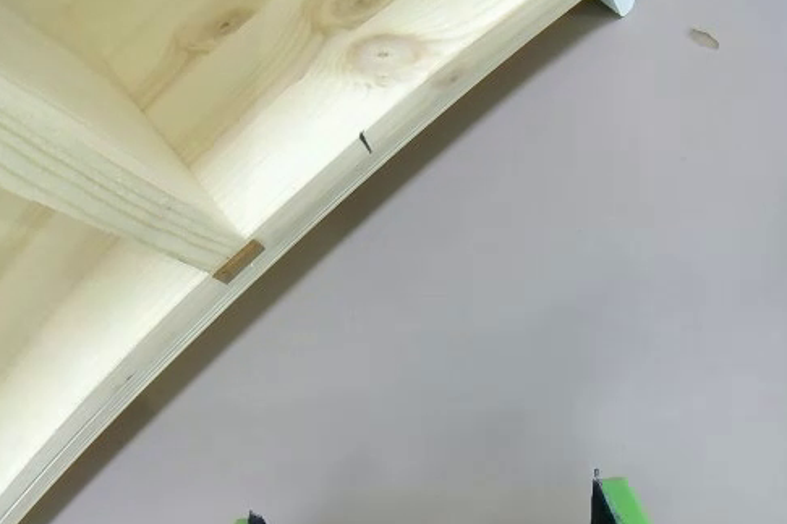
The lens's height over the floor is 24.6cm.
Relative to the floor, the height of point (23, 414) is 6.8cm.
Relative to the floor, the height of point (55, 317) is 6.8cm.
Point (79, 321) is 6.8cm above the floor.
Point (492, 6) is 7.0cm above the floor.
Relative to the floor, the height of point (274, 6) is 6.9cm.
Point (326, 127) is 6.9cm above the floor.
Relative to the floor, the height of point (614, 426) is 0.0cm.
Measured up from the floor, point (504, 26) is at 6.5cm.
